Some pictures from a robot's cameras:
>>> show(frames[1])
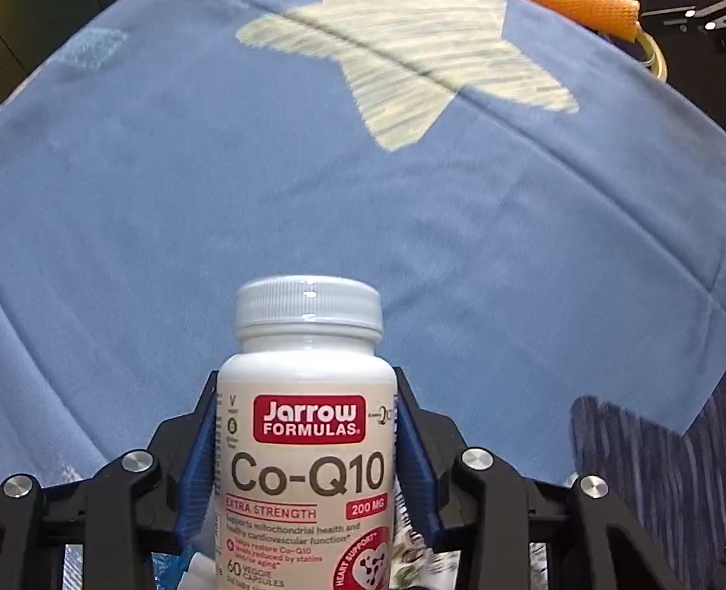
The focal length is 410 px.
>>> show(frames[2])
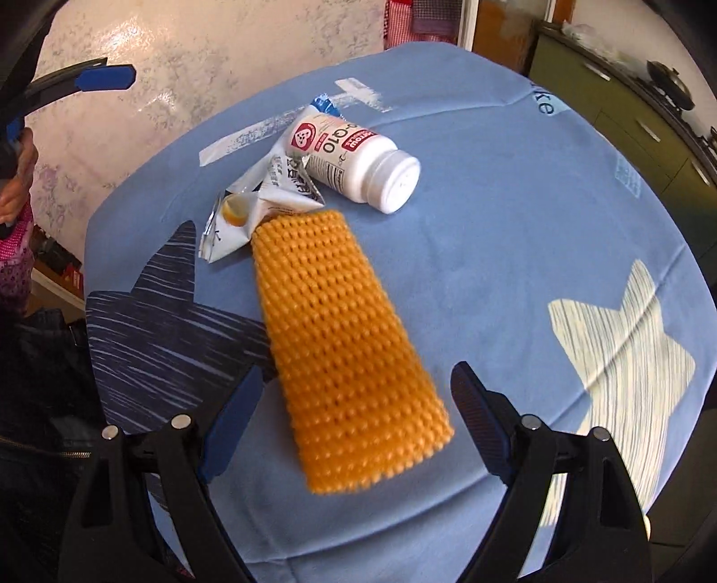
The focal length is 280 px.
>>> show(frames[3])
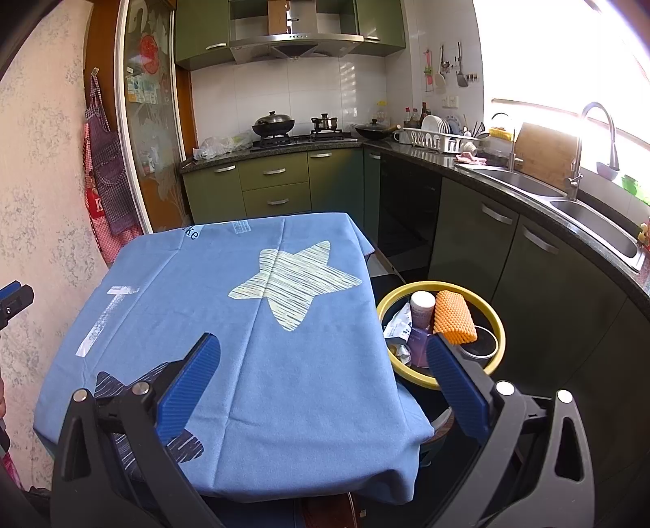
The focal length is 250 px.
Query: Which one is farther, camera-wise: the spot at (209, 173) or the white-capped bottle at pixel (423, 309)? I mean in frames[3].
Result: When the spot at (209, 173) and the white-capped bottle at pixel (423, 309) are compared by camera distance, the farther is the spot at (209, 173).
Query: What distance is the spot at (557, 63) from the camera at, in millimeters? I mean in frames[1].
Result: Measured from the camera, the spot at (557, 63) is 240 millimeters away.
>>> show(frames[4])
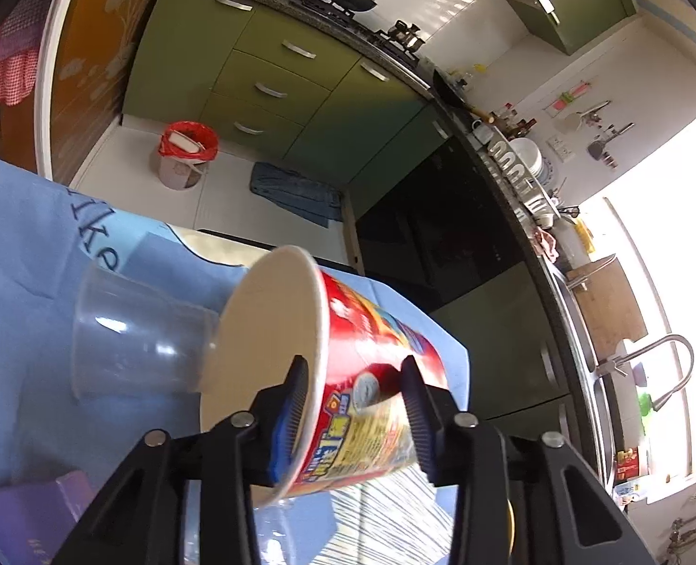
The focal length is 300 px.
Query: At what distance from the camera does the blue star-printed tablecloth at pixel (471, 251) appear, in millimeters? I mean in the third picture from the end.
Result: The camera's distance to the blue star-printed tablecloth at pixel (471, 251) comes out to 158 millimeters.
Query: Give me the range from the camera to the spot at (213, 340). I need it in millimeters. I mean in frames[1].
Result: The image puts the spot at (213, 340) at a depth of 172 millimeters.
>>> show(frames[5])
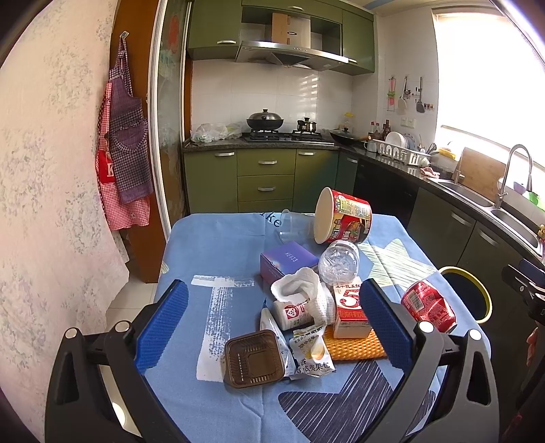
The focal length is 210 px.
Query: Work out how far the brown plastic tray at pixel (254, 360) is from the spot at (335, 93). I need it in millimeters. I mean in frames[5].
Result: The Euclidean distance from the brown plastic tray at pixel (254, 360) to the spot at (335, 93) measures 2369 millimeters.
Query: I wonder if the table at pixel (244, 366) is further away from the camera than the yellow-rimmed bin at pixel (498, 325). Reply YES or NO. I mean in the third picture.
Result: NO
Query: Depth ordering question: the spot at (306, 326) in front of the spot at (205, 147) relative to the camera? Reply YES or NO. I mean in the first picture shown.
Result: YES
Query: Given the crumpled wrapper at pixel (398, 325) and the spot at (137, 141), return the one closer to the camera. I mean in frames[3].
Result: Between the crumpled wrapper at pixel (398, 325) and the spot at (137, 141), the one that comes first in depth is the crumpled wrapper at pixel (398, 325).
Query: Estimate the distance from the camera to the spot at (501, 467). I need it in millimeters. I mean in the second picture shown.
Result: The depth of the spot at (501, 467) is 62 millimeters.
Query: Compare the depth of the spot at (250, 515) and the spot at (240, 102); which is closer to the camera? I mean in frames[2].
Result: Checking the spot at (250, 515) against the spot at (240, 102), the one with less depth is the spot at (250, 515).
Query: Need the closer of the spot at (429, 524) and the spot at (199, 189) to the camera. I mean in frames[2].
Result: Measured from the camera, the closer of the spot at (429, 524) and the spot at (199, 189) is the spot at (429, 524).
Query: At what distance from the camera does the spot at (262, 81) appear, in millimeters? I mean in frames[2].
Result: The camera is separated from the spot at (262, 81) by 631 millimeters.
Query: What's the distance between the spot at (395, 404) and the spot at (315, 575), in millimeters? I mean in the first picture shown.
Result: From the spot at (395, 404) to the spot at (315, 575) it is 46 millimeters.
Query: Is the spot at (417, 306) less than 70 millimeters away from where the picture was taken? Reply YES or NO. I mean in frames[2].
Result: NO
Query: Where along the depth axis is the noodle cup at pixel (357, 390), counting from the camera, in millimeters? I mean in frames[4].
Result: From the lens, the noodle cup at pixel (357, 390) is about 102 millimeters away.
